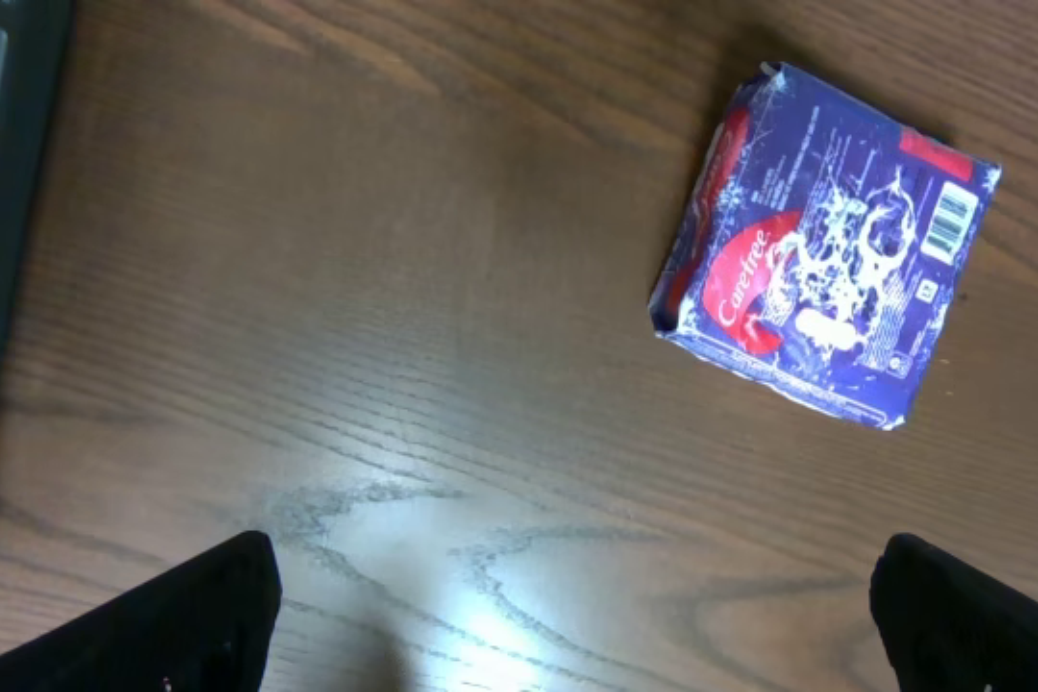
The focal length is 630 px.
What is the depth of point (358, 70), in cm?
28.7
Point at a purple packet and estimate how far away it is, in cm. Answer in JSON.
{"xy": [806, 287], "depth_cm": 26.1}
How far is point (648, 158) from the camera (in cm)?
30.7
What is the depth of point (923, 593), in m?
0.08
